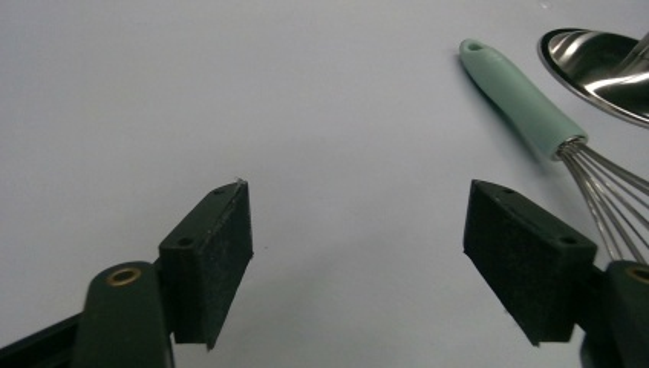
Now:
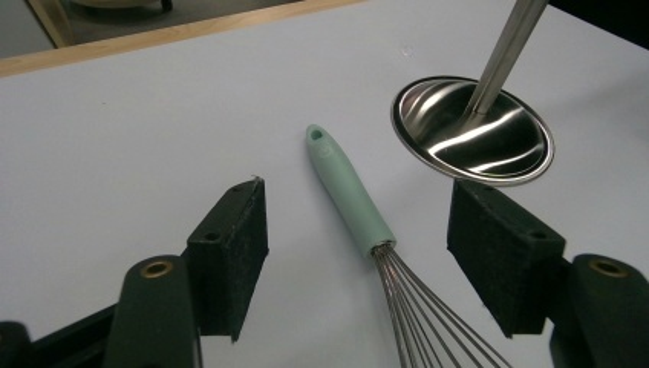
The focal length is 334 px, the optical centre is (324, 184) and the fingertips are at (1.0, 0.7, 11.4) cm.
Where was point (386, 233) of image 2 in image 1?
[574, 129]
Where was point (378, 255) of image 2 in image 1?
[567, 153]
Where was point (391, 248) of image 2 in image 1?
[582, 145]
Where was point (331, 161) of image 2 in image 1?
[498, 66]
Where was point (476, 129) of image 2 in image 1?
[643, 73]
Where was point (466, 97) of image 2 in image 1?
[625, 42]
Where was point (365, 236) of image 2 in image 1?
[549, 132]
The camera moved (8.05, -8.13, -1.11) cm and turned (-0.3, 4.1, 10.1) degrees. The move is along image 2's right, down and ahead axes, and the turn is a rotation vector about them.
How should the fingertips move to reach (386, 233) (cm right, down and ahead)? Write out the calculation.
Match in image 1: (574, 129)
Lens distortion: small
With the camera's turn undone = (574, 129) rotated by (0.3, -4.1, -10.1) degrees = (526, 91)
Parallax in y = 91 - 233 = -142 px
Pixels from centre = 91 - 184 = -93 px
Depth = (focal length * move down - pixels from centre * move ahead) / parallax = (334 * (-8.13) - (-93) * (-1.11)) / (-142) = (-2715.42 - 103.23) / (-142) = -2818.65 / (-142) = 19.8 cm
Right of the camera = (x - centre x) * depth / focal length = (386 - 324) * 19.8 / 334 = 3.7 cm
Down from the camera = (y - centre y) * depth / focal length = (233 - 184) * 19.8 / 334 = 2.9 cm
From the fingertips = (right, down, depth) - fingertips = (3.7, 2.9, 19.8) - (1.0, 0.7, 11.4) = (2.7, 2.2, 8.4) cm
Would the fingertips close on that exact spot? no
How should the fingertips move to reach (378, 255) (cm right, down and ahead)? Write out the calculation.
Match in image 1: (567, 153)
Lens distortion: small
With the camera's turn undone = (567, 153) rotated by (0.3, -4.1, -10.1) degrees = (524, 115)
Parallax in x = 524 - 378 = 146 px
Pixels from centre = 524 - 324 = 200 px
Depth = (focal length * move right - pixels from centre * move ahead) / parallax = (334 * 8.05 - 200 * (-1.11)) / 146 = (2688.7 - (-222)) / 146 = 2910.7 / 146 = 19.9 cm
Right of the camera = (x - centre x) * depth / focal length = (378 - 324) * 19.9 / 334 = 3.2 cm
Down from the camera = (y - centre y) * depth / focal length = (255 - 184) * 19.9 / 334 = 4.2 cm
From the fingertips = (right, down, depth) - fingertips = (3.2, 4.2, 19.9) - (1.0, 0.7, 11.4) = (2.2, 3.5, 8.5) cm
Would the fingertips close on that exact spot? no
